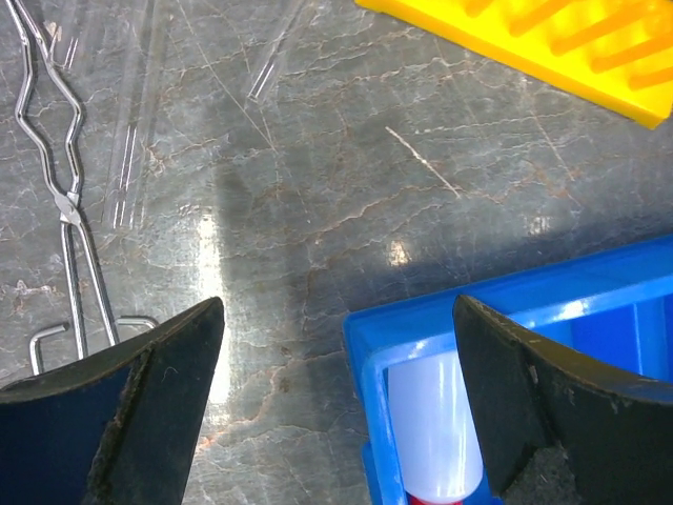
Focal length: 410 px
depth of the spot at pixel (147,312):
25.7 centimeters
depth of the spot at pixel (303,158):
26.2 centimeters
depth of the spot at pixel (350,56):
25.8 centimeters
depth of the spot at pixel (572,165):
29.5 centimeters
